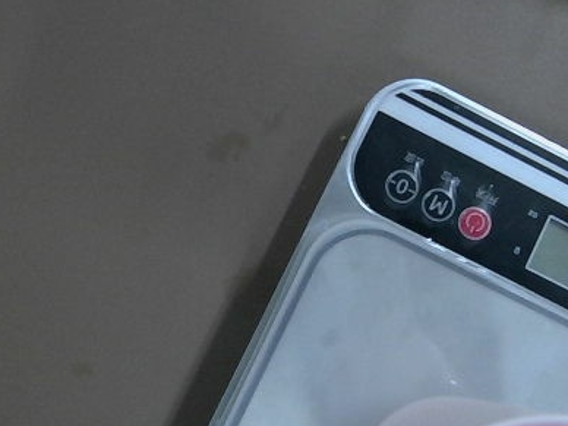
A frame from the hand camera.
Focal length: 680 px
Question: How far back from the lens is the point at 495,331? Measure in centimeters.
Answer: 22.3 centimeters.

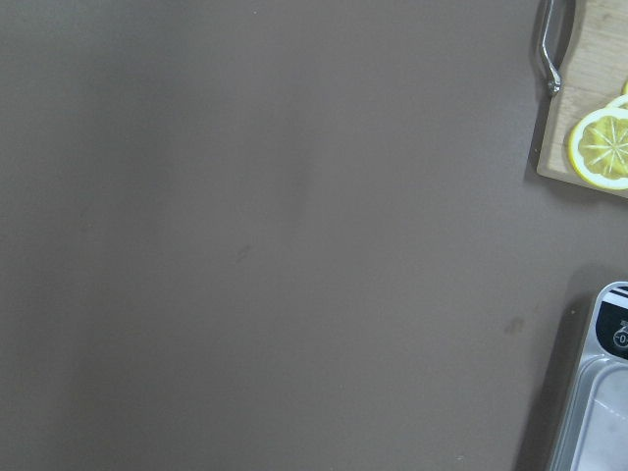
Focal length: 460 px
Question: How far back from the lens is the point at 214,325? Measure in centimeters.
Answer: 32.7 centimeters.

